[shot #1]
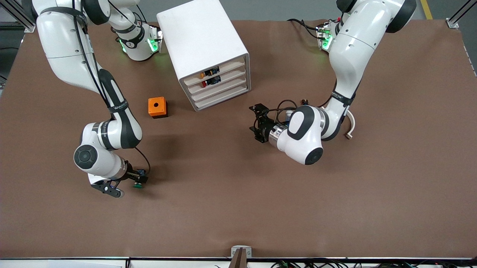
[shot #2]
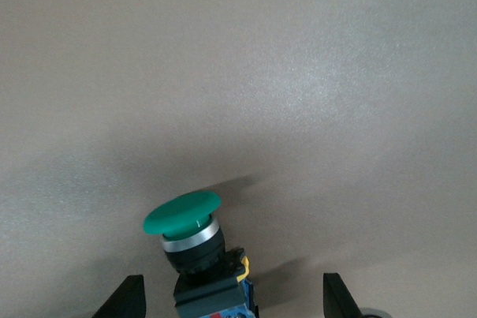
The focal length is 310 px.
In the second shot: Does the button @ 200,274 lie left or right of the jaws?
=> left
